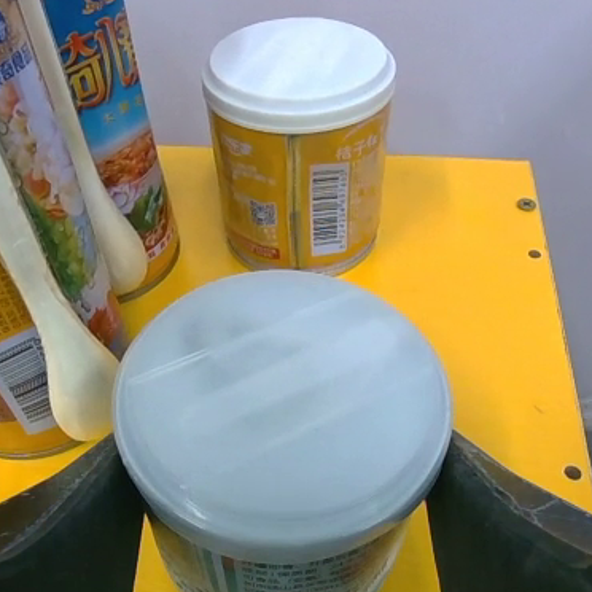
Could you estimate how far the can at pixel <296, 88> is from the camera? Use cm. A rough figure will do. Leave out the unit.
20
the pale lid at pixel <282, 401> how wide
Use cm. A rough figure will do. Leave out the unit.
6
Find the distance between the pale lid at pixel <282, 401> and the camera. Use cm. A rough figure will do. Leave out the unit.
12
